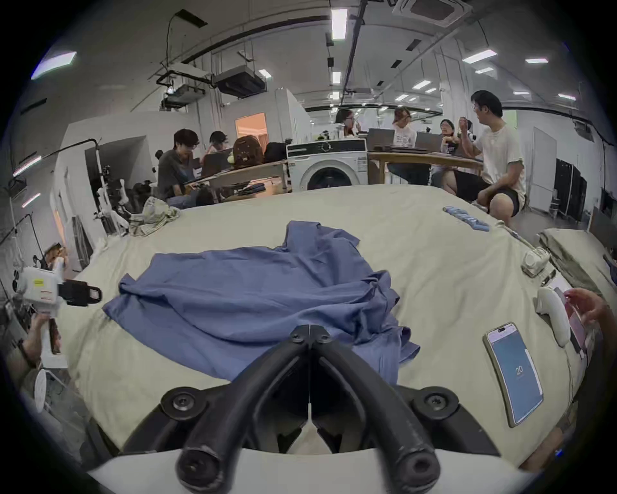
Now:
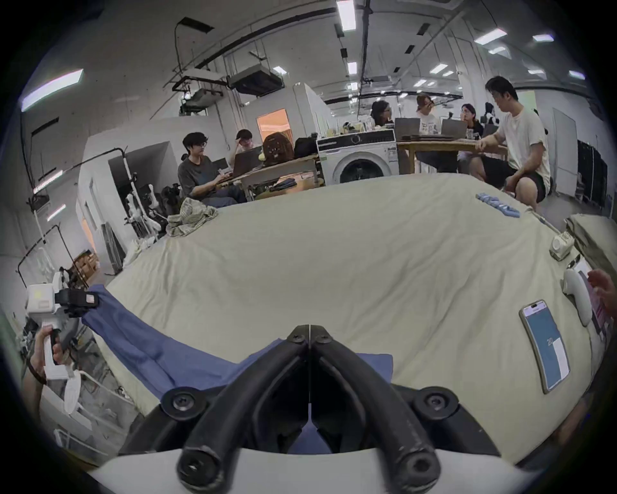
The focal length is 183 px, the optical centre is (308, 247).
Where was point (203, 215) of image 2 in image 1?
[164, 216]
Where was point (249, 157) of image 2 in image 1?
[220, 158]
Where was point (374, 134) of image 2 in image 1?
[345, 143]
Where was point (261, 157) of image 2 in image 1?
[230, 160]
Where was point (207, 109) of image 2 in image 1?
[187, 106]
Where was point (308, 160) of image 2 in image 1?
[277, 165]
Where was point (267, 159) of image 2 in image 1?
[236, 162]
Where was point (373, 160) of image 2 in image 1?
[342, 169]
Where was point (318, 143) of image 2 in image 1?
[288, 148]
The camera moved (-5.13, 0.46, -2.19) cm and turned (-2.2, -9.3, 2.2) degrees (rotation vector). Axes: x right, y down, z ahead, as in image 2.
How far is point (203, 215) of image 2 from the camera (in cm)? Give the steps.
Match in image 1: (164, 216)
Lens distortion: too large to triangulate
Estimated depth ≈ 94.8 cm
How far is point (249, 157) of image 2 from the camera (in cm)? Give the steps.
Match in image 1: (220, 158)
Lens distortion: too large to triangulate
Estimated depth ≈ 149.9 cm
